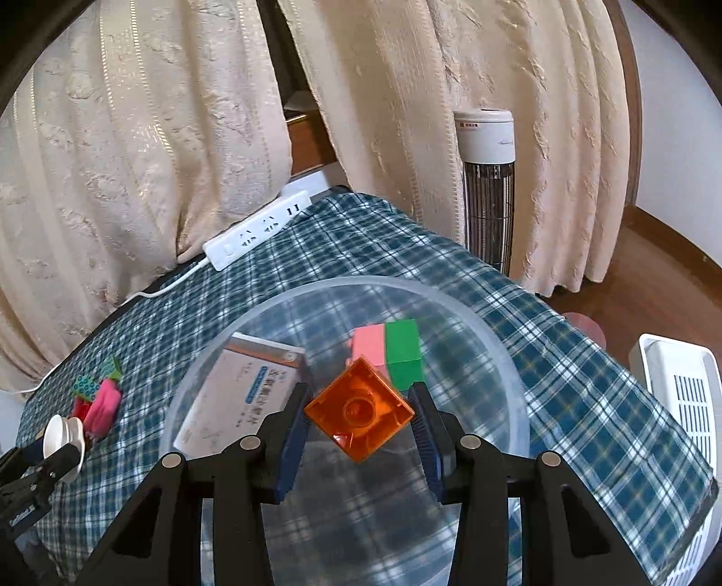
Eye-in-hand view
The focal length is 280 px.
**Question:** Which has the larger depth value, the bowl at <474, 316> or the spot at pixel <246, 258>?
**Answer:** the spot at pixel <246, 258>

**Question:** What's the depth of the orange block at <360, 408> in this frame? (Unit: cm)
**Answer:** 9.4 centimetres

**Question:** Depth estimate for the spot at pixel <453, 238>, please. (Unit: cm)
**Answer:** 44.8 centimetres

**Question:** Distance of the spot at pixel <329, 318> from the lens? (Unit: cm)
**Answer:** 21.5 centimetres

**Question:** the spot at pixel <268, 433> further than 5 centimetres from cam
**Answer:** yes

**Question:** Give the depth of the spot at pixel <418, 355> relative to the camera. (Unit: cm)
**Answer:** 13.8 centimetres

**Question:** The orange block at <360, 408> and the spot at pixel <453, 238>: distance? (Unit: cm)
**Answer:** 42.2 centimetres

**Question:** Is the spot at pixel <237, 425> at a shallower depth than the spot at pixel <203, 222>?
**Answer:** yes

